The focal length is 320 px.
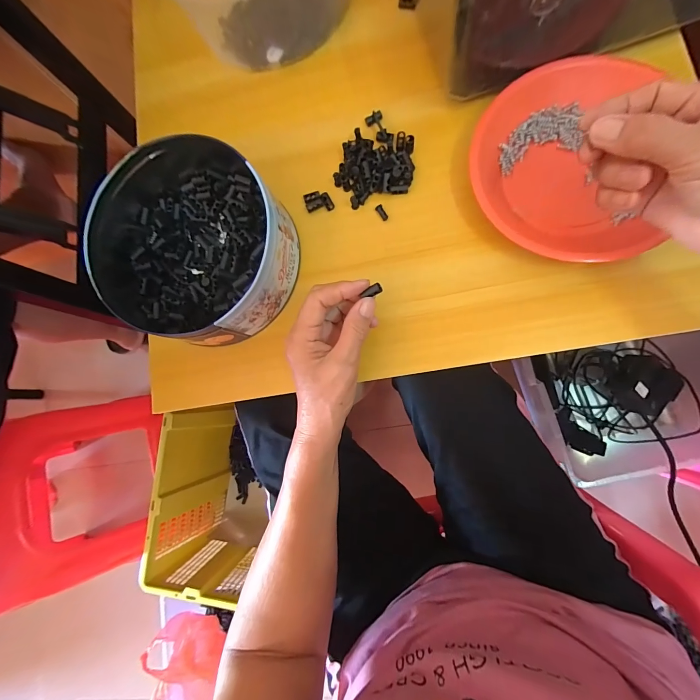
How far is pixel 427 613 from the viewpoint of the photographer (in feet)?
1.055

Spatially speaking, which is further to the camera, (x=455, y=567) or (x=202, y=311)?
(x=455, y=567)

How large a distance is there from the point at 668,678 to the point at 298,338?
429 mm

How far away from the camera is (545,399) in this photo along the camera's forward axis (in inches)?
17.93

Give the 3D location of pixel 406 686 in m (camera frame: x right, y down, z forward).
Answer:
(0.040, 0.239, 0.227)

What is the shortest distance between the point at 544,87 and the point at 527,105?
1.8 centimetres

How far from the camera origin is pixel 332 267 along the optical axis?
1.121 ft

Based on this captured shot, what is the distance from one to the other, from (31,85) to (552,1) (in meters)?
0.777

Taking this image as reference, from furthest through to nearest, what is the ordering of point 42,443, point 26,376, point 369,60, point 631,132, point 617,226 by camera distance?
point 26,376 > point 42,443 > point 369,60 > point 617,226 > point 631,132

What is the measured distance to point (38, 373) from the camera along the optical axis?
98.3cm

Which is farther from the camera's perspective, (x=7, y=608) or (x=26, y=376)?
(x=26, y=376)

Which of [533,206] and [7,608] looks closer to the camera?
[533,206]

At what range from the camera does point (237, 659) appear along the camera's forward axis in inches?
10.60

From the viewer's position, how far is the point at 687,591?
309 millimetres

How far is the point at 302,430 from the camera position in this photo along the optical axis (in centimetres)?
28.5

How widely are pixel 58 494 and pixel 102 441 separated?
179 millimetres

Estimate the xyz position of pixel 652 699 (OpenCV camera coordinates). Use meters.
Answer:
(0.224, 0.259, 0.237)

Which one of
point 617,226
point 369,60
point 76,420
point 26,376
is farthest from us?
point 26,376

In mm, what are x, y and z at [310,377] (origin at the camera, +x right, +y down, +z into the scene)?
(-33, 23, 264)

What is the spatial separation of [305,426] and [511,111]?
0.360 meters

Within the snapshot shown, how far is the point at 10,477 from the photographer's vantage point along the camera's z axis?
499mm

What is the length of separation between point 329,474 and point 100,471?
39.82 inches

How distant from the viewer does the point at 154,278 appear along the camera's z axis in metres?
0.346
